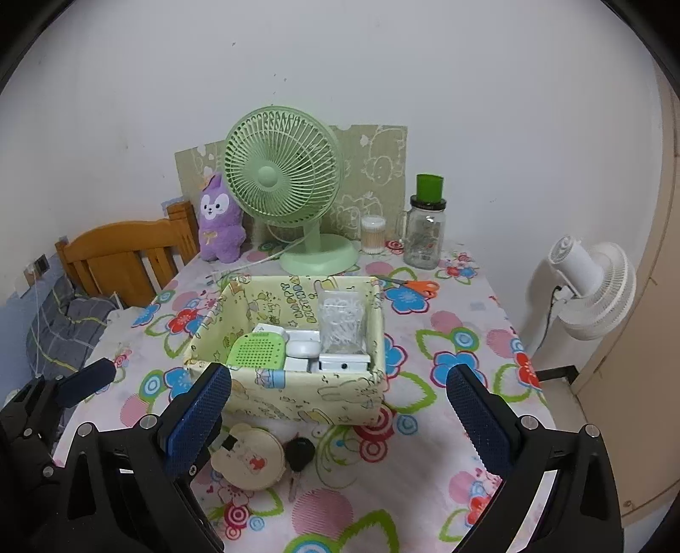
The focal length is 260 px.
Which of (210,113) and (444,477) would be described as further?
(210,113)

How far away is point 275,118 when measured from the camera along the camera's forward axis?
0.320m

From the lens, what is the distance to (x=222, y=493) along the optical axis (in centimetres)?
19.1

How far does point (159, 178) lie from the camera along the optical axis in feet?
1.887

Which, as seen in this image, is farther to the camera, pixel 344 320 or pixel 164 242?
pixel 164 242

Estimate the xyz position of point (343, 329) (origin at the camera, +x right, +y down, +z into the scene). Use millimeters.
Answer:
(7, 46, 315)

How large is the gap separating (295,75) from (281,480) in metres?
0.701

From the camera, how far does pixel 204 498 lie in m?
0.182

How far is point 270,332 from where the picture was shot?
328 mm

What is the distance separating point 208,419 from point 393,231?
610 mm

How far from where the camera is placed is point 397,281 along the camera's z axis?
486 millimetres

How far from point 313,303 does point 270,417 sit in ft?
0.513

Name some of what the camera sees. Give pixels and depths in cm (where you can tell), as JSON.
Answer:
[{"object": "green desk fan", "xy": [283, 179], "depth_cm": 36.5}, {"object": "green perforated case", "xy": [257, 351], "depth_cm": 30.3}, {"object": "white fan", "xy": [595, 294]}, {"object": "round cream bear-shaped case", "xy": [249, 462], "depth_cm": 21.7}, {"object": "black key", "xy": [300, 455], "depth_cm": 23.1}, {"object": "yellow fabric storage box", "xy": [332, 400], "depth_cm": 22.4}]

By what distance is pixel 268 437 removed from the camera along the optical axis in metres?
0.244

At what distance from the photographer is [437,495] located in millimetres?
184

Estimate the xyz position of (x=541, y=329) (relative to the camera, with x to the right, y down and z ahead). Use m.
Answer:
(0.597, 0.110, 0.595)

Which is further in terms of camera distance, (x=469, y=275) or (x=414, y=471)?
(x=469, y=275)

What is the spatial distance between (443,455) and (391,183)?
1.780 ft
